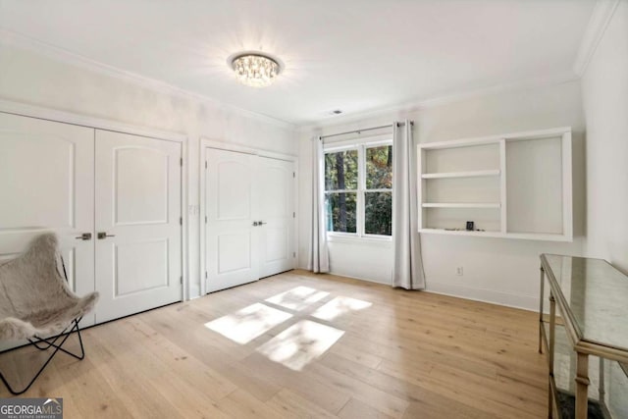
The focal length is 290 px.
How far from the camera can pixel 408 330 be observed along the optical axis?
9.18 ft

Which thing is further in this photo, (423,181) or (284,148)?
(284,148)

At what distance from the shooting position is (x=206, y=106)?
3844 millimetres

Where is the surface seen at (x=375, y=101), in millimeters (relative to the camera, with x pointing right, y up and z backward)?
(849, 1495, -3949)

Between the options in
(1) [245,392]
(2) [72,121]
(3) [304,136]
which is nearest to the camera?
(1) [245,392]

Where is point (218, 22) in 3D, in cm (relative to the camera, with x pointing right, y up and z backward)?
(-73, 144, -218)

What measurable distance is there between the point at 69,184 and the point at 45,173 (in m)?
0.19

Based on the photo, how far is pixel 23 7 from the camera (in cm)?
204

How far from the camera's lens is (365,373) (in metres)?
2.09

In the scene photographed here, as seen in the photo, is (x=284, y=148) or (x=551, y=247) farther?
(x=284, y=148)

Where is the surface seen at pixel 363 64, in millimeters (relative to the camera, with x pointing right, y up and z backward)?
(496, 1454, -2855)

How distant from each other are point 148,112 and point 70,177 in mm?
1072

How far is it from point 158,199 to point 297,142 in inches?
108

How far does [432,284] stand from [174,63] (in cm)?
408

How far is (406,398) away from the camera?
1.82m

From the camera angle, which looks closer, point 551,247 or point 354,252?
point 551,247

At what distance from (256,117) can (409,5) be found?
2.96 metres

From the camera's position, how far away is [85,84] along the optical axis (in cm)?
282

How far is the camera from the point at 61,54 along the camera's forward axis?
2.62 m

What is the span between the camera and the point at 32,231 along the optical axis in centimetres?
250

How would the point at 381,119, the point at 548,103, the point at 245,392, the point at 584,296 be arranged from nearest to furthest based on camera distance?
the point at 584,296 < the point at 245,392 < the point at 548,103 < the point at 381,119

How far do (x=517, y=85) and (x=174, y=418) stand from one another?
175 inches

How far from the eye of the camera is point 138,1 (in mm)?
1959
